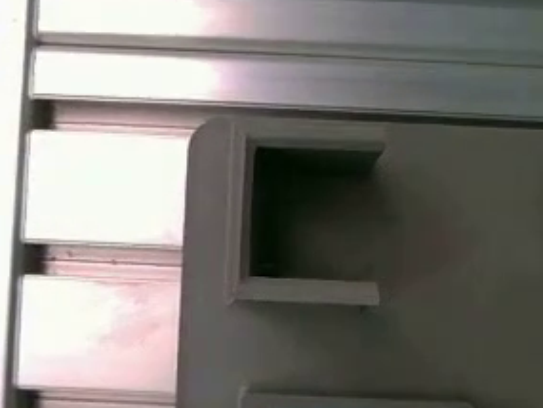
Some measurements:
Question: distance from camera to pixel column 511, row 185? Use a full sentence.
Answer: The camera is separated from pixel column 511, row 185 by 20.1 centimetres.

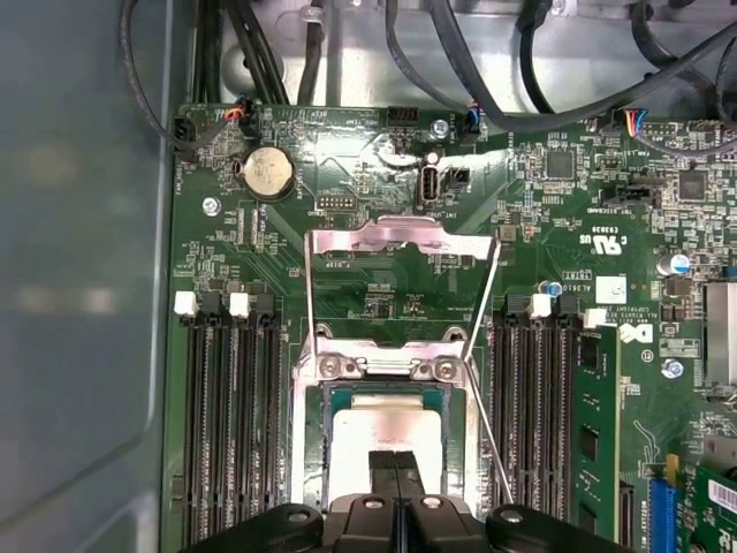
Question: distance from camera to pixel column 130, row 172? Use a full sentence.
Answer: The camera is separated from pixel column 130, row 172 by 15.8 centimetres.

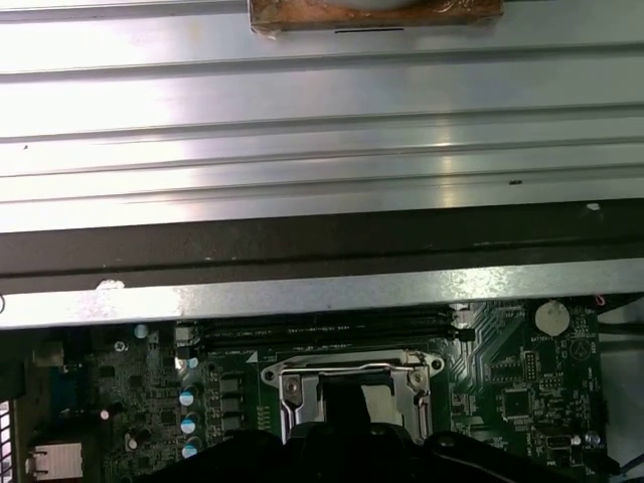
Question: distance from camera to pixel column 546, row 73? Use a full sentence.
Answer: The camera is separated from pixel column 546, row 73 by 25.6 centimetres.

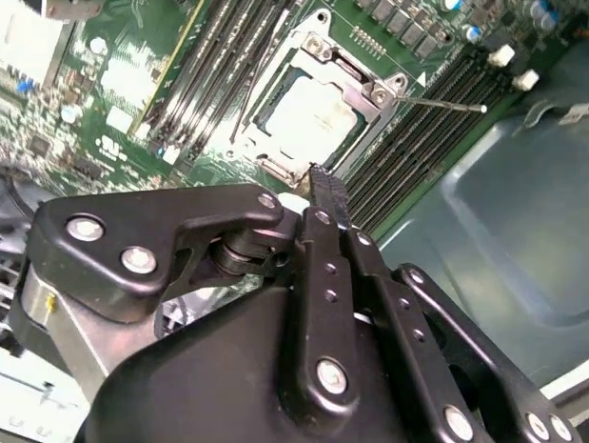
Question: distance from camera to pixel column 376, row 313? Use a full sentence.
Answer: The camera is separated from pixel column 376, row 313 by 9.3 centimetres.

